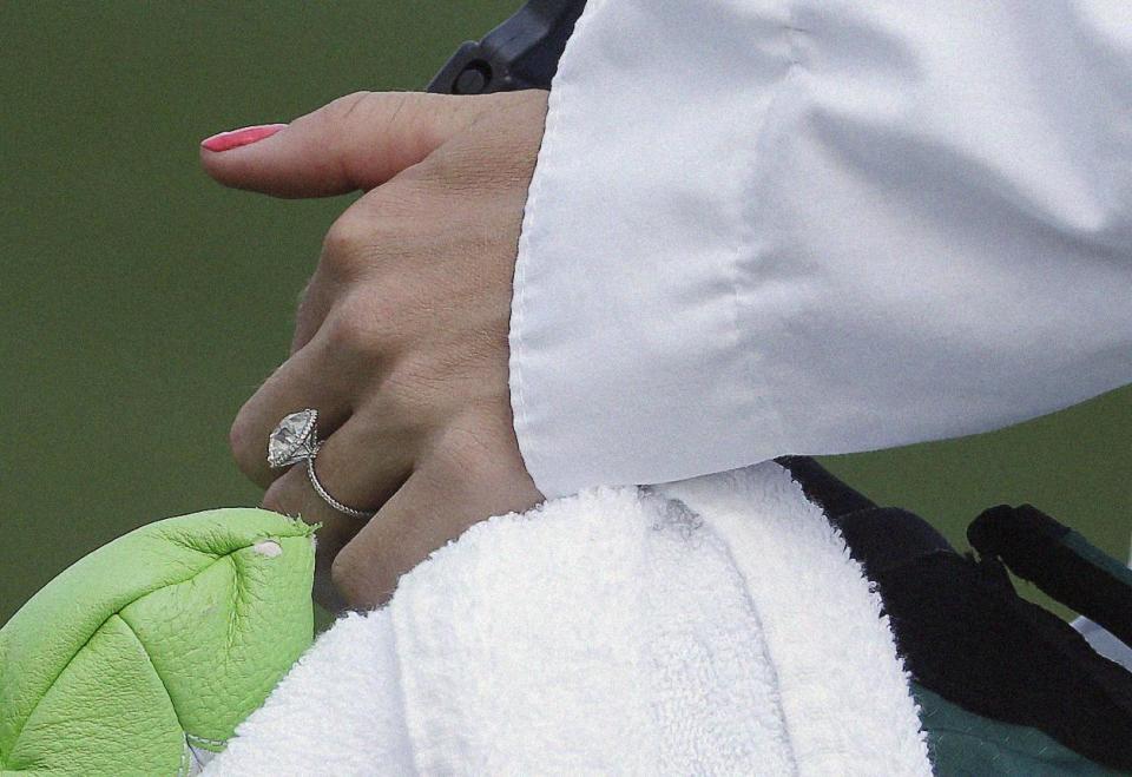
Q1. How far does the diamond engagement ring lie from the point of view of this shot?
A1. roughly 34 cm

